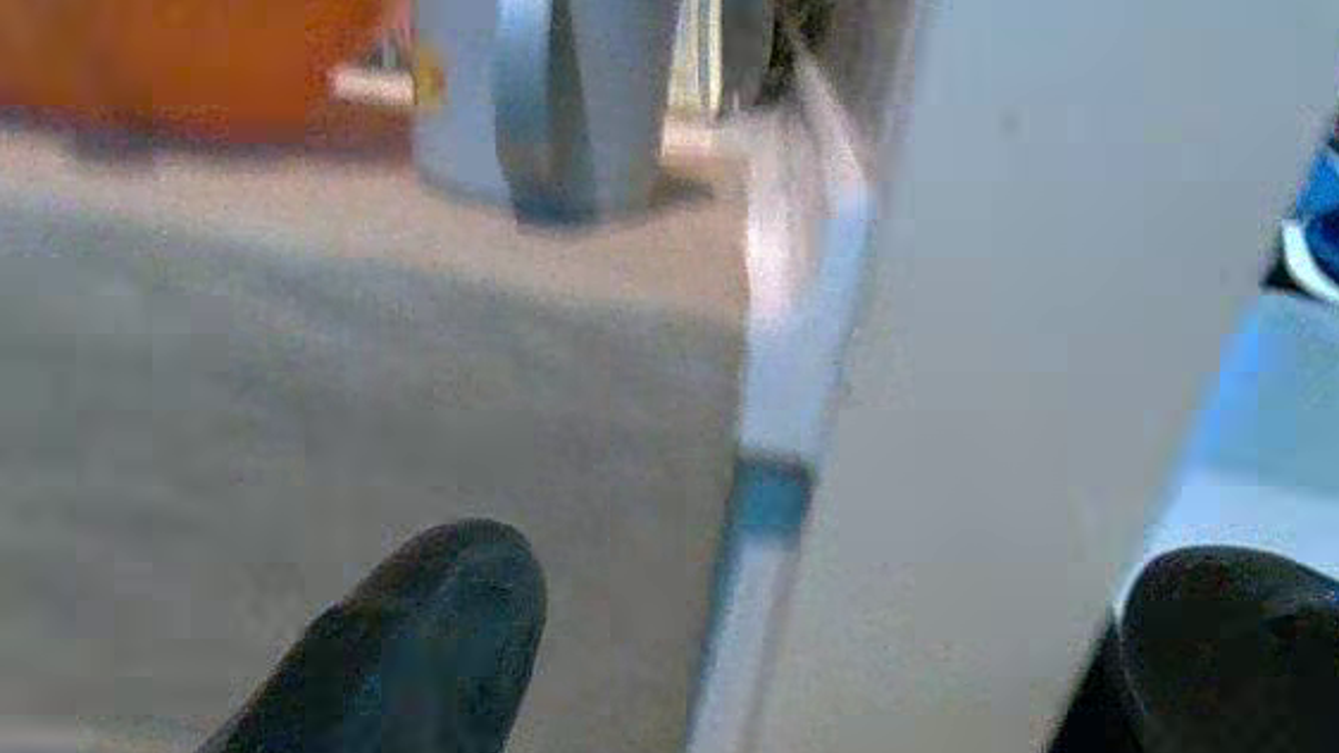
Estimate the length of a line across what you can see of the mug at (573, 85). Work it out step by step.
Actual size: about 7.2 cm
Endpoints: (415, 85), (668, 85)
Size in the image = 668 - 415 = 253 px
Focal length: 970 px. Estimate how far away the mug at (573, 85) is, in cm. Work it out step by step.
Distance from the camera = focal length * actual size / size in the image = 970 * 7.2 / 253 = 27.6 cm
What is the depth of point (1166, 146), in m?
0.212
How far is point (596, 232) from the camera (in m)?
0.265
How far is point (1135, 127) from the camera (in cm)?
21.0
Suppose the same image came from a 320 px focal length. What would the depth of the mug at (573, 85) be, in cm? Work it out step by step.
Distance from the camera = focal length * actual size / size in the image = 320 * 7.2 / 253 = 9.1 cm
